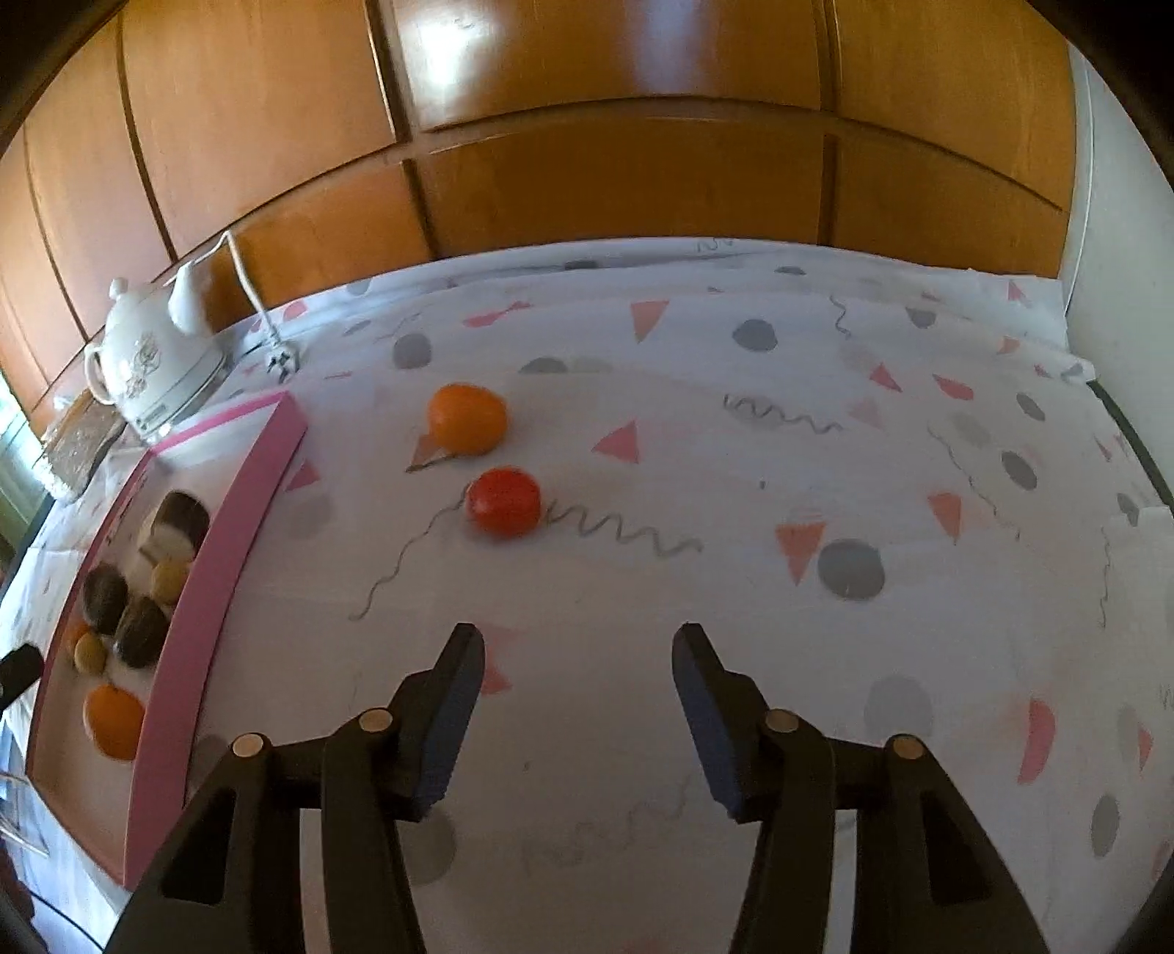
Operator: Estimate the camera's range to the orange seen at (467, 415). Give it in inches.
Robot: Approximately 8.0 inches.
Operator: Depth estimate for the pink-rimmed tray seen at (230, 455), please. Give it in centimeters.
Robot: It's about 25.6 centimeters away.
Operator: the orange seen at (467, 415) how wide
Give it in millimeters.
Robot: I'd estimate 39 millimeters.
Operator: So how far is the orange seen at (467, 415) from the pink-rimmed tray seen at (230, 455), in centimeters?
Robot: Roughly 20.9 centimeters.
